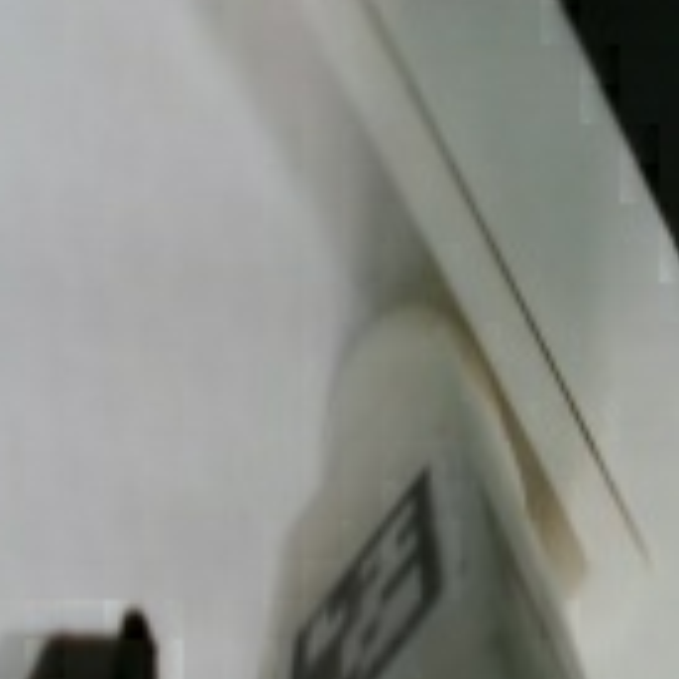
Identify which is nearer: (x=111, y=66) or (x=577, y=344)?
(x=577, y=344)

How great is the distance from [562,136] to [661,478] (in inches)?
1.36

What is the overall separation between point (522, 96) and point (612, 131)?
0.044 ft

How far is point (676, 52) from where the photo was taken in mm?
135

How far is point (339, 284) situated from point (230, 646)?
44 mm

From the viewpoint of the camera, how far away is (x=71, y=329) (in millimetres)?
143

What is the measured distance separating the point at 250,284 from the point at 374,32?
42 mm

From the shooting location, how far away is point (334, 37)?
0.360 feet

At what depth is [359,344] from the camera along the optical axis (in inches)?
5.53

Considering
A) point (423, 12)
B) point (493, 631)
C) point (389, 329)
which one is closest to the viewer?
point (493, 631)

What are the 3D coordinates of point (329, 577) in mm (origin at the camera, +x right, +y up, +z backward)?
(-1, -15, -91)

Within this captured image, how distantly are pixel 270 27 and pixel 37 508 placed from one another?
64mm

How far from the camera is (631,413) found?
0.381 feet

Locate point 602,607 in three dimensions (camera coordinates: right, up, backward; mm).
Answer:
(41, -24, -121)

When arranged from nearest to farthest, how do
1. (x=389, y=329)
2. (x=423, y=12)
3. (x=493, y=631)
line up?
(x=493, y=631) → (x=423, y=12) → (x=389, y=329)

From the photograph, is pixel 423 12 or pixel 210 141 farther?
pixel 210 141

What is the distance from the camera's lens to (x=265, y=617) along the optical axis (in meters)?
0.15

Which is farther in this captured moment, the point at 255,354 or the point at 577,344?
the point at 255,354

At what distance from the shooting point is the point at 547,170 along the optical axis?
0.363ft

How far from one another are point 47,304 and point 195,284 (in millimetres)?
25

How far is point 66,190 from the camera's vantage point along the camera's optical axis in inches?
5.47

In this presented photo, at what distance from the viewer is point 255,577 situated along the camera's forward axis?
5.85 inches

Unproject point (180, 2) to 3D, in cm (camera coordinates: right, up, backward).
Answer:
(-2.6, 3.2, -13.4)
